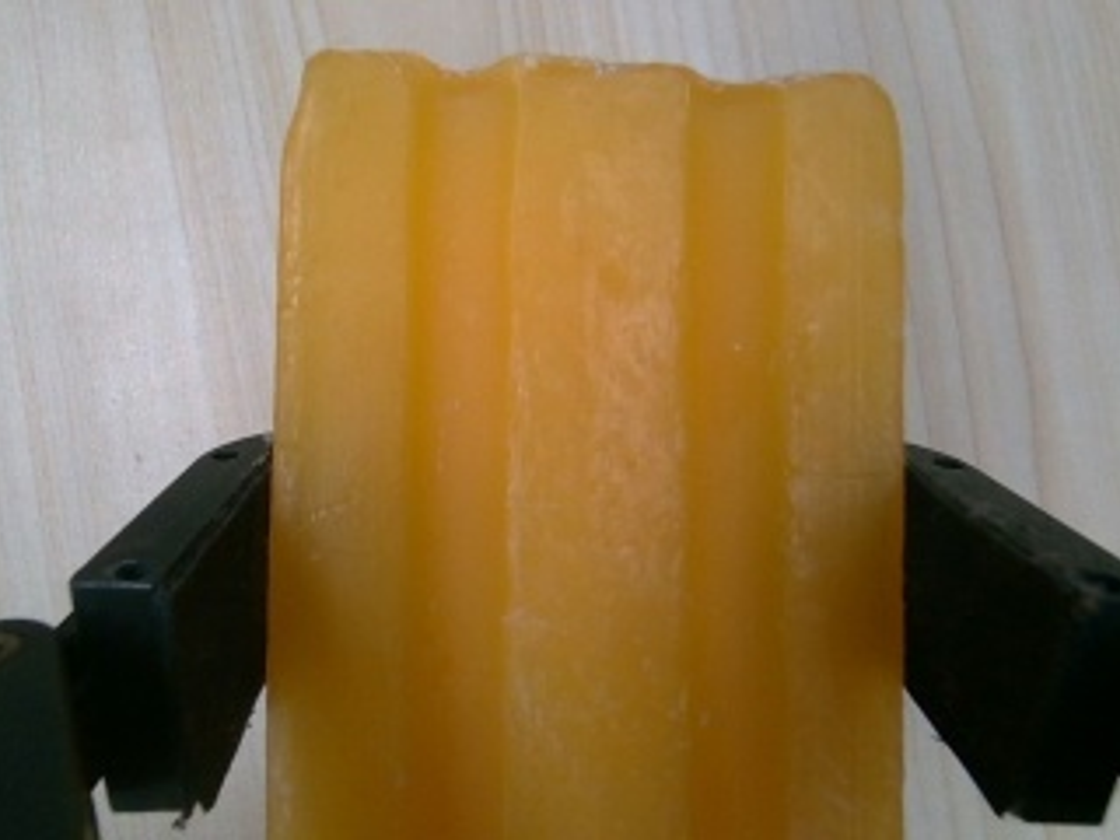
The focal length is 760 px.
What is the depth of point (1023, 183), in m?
0.174
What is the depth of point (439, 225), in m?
0.080
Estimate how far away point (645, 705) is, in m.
0.075
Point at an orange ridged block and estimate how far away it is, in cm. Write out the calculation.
Location: (589, 316)
Endpoints: (278, 444), (901, 444)
Size in pixels = 901 − 278 = 623 px
Physical size ≈ 6.4 cm
Depth = focal length × physical size / size in pixels = 760 × 6.4 / 623 = 7.8 cm
